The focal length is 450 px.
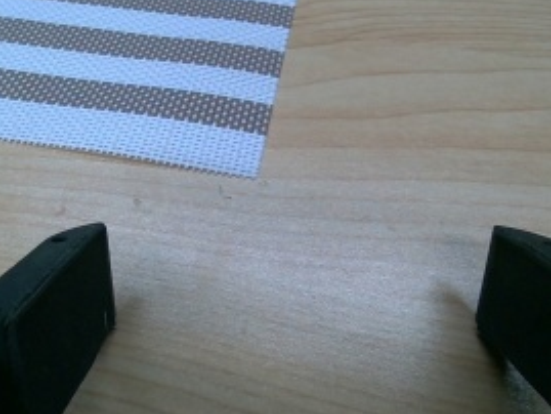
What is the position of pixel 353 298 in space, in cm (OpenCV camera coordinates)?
(1.8, 2.1, 10.5)

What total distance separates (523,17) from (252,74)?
9.6 centimetres

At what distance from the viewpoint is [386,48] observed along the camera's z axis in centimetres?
14.6

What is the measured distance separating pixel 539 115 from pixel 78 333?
0.444 ft

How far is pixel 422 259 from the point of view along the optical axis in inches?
4.34

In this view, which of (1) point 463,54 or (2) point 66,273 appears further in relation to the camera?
(1) point 463,54

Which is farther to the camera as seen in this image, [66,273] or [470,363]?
[470,363]

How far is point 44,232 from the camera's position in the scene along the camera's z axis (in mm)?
110

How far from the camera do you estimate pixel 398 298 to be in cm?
10.5

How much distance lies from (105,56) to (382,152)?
9.1 centimetres

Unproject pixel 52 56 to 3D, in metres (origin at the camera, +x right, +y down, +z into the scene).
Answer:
(-0.071, -0.048, 0.139)

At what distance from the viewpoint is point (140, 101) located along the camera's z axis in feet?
0.429

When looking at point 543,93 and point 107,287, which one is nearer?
point 107,287

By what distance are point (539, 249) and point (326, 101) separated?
7.5 centimetres

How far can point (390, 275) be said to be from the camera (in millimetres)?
108

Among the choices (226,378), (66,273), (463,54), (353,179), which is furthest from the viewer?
(463,54)

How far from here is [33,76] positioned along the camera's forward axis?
0.135 meters

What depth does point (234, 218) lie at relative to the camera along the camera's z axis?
114 mm

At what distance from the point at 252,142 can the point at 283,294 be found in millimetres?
45

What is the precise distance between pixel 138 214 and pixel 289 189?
0.131 feet

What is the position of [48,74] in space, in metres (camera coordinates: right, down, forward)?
(-0.071, -0.041, 0.135)

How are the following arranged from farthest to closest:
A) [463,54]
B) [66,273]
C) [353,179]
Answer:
[463,54]
[353,179]
[66,273]

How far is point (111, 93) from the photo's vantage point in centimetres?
13.2
